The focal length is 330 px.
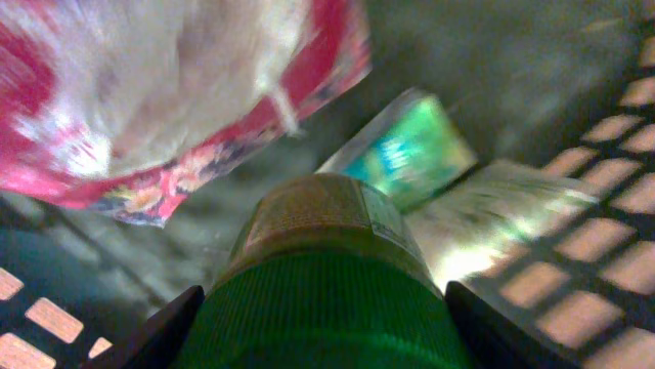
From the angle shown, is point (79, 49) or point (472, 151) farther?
point (472, 151)

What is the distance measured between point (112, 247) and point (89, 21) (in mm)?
142

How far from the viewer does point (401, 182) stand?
0.177m

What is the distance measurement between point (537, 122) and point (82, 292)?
289mm

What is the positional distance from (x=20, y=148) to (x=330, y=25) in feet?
0.322

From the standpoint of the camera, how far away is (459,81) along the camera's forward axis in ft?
0.647

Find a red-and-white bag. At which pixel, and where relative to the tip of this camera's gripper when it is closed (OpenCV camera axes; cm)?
[154,92], offset (-4.8, -6.0, -0.2)

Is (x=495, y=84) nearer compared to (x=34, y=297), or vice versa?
(x=34, y=297)

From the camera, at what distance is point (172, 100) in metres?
0.097

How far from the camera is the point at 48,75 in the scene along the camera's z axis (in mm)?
78

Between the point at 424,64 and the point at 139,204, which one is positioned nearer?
the point at 139,204

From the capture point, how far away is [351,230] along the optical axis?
79 millimetres

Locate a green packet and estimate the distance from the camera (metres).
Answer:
[403,149], 0.170 metres

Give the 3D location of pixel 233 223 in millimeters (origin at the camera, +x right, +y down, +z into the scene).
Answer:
(-55, 22, 193)

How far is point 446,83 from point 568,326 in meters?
0.137

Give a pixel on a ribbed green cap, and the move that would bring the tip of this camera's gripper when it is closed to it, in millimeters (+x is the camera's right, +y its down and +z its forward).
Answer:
(326,306), offset (1, -12, -35)

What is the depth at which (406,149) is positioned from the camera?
171 mm

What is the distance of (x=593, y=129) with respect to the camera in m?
0.208

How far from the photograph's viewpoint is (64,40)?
0.076 metres

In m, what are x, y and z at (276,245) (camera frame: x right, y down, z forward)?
(-0.012, 0.014, 0.075)

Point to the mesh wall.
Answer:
[604,246]
